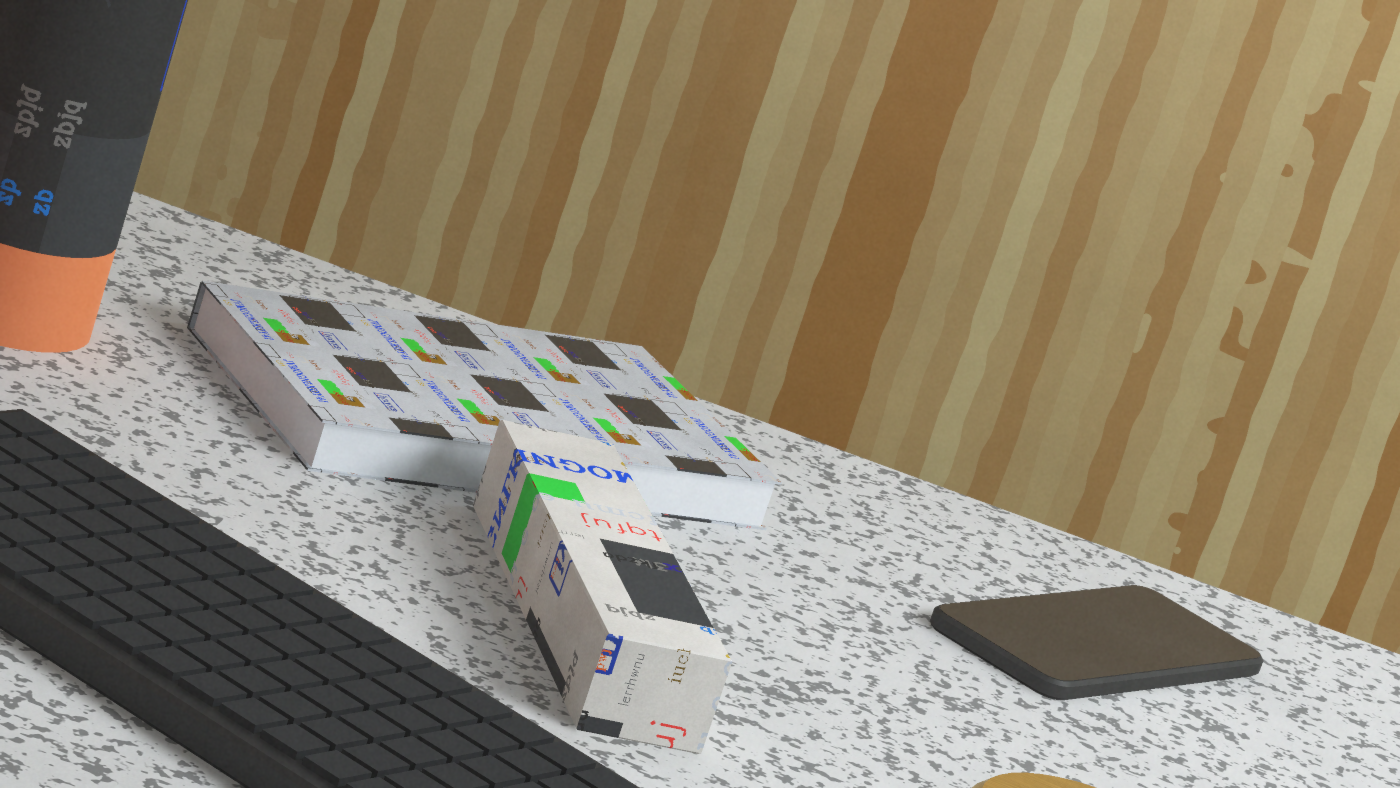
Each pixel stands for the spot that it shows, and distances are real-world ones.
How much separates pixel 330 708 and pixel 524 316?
86.7 centimetres

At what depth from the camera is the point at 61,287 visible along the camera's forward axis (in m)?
1.904

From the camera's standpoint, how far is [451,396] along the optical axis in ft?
6.386

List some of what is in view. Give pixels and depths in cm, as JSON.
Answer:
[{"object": "phone", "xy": [1096, 641], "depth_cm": 195.1}]

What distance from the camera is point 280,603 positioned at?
1694mm

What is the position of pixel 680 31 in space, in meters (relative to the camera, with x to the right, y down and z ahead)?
(-0.010, -0.178, 2.423)

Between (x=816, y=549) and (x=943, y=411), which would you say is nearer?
(x=816, y=549)

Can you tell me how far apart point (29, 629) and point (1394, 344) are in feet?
3.110

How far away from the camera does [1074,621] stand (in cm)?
196.6

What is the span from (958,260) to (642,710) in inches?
29.20

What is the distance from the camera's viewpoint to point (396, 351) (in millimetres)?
1978

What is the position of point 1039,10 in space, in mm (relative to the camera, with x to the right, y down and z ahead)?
(164, -185, 2386)

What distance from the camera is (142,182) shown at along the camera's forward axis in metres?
2.497

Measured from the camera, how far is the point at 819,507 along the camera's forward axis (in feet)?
6.654

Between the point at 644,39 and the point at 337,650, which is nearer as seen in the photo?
the point at 337,650

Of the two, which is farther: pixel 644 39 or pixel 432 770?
pixel 644 39

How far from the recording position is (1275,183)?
2.384 metres

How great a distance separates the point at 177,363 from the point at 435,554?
0.562 ft
